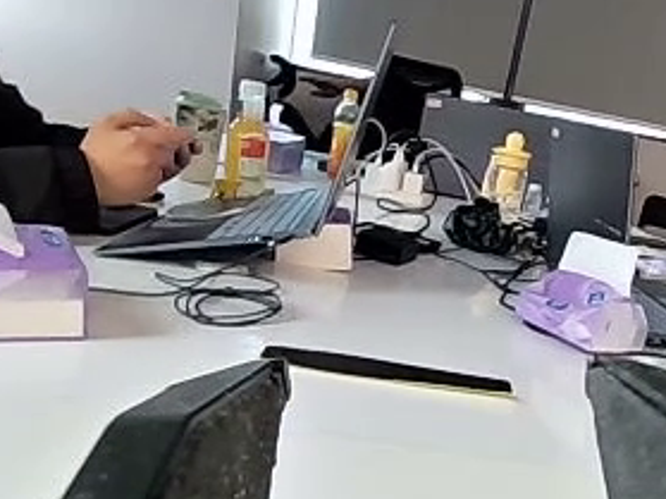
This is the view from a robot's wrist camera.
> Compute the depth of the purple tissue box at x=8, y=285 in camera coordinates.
562 mm
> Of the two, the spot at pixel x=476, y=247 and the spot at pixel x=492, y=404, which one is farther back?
the spot at pixel x=476, y=247
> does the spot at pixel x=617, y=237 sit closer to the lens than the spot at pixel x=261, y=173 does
yes
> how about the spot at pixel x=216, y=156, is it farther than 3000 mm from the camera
no
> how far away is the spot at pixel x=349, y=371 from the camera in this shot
598 mm
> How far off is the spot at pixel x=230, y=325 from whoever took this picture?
665 mm
